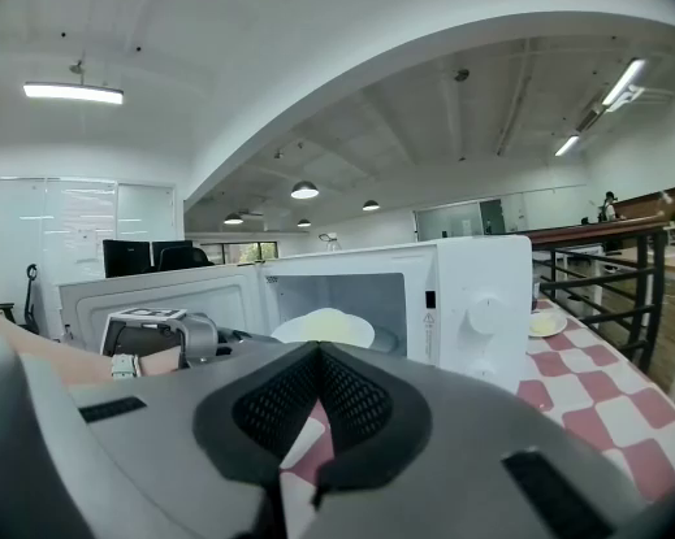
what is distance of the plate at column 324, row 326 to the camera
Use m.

0.29

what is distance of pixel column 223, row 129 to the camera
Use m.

1.80

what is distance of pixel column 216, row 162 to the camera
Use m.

1.88

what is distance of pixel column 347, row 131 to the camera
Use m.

3.42

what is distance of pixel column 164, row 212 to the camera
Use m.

2.34

